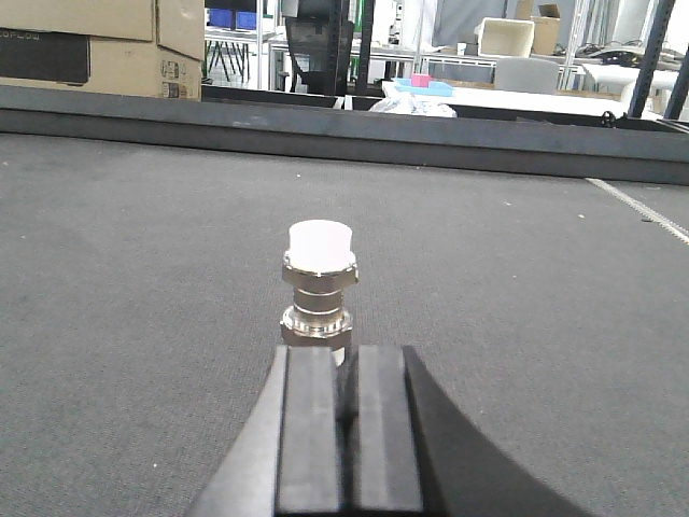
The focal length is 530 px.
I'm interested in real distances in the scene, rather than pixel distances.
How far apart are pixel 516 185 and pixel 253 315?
0.559m

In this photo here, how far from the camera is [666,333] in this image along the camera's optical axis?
17.99 inches

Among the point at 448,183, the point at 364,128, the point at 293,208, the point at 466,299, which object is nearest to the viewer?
the point at 466,299

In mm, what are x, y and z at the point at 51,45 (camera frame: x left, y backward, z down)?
(476, -875, -318)

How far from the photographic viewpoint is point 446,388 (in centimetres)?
36.7

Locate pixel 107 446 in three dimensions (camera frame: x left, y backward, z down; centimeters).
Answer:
(13.1, -29.7, 11.4)

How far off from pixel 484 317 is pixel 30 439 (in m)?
0.340

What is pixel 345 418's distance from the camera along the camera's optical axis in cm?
8.9

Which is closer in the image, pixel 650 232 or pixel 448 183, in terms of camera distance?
pixel 650 232

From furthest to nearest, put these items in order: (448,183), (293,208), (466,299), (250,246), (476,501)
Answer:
(448,183) > (293,208) > (250,246) > (466,299) > (476,501)

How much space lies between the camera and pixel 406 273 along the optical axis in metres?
0.530

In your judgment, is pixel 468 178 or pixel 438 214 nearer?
pixel 438 214

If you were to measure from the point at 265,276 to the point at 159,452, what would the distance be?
0.222 m

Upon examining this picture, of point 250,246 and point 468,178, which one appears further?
point 468,178

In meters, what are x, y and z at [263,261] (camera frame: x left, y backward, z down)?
(0.080, -0.532, 0.020)

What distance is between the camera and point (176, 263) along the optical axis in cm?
51.3

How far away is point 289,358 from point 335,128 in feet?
2.712

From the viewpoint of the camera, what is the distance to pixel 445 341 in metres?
0.420

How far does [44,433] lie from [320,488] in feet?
0.957

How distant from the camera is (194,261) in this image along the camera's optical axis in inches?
20.49

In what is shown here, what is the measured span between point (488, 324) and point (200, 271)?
26.3 cm

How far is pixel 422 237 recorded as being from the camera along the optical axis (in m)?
0.621

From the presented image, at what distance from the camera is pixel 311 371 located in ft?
0.325
